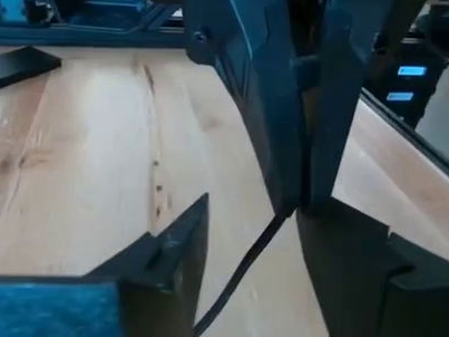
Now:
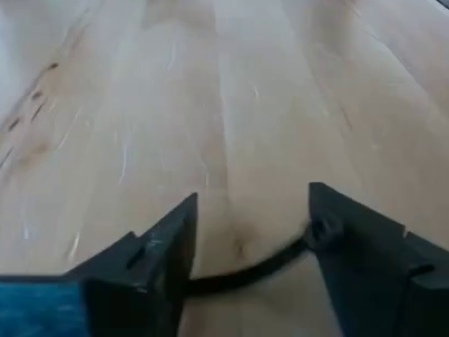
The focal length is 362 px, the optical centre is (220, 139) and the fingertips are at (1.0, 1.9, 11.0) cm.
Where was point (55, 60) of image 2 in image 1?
[154, 159]
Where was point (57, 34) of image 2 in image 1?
[138, 132]
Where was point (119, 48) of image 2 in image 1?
[197, 149]
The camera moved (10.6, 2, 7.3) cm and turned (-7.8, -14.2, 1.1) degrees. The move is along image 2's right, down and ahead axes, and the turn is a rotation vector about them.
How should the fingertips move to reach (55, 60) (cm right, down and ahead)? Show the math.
In image 1: (154, 159)
Lens distortion: small
Without the rotation = (154, 159) rotated by (7.8, 14.2, -1.1) degrees = (244, 110)
Disparity in x = 244 − 55 = 189 px
Pixels from centre = 244 − 220 = 24 px
Depth = (focal length × move right − pixels from centre × move ahead) / disparity = (362 × 10.6 − 24 × 7.3) / 189 = (3837.2 − 175.2) / 189 = 3662 / 189 = 19.4 cm
Right of the camera ≈ -9.0 cm
Down from the camera ≈ -4.2 cm
Offset = (right, down, depth) − fingertips = (-9.0, -4.2, 19.4) − (1.0, 1.9, 11.0) = (-10.0, -6.1, 8.4) cm
Would closing now pinch that exact spot? no
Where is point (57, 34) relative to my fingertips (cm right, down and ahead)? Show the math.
In image 1: (138, 132)
Lens distortion: small
Without the rotation = (138, 132) rotated by (7.8, 14.2, -1.1) degrees = (228, 84)
Disparity in x = 228 − 57 = 171 px
Pixels from centre = 228 − 220 = 8 px
Depth = (focal length × move right − pixels from centre × move ahead) / disparity = (362 × 10.6 − 8 × 7.3) / 171 = (3837.2 − 58.4) / 171 = 3778.8 / 171 = 22.1 cm
Right of the camera ≈ -10.1 cm
Down from the camera ≈ -6.5 cm
Offset = (right, down, depth) − fingertips = (-10.1, -6.5, 22.1) − (1.0, 1.9, 11.0) = (-11.1, -8.4, 11.1) cm
Would closing now pinch that exact spot? no
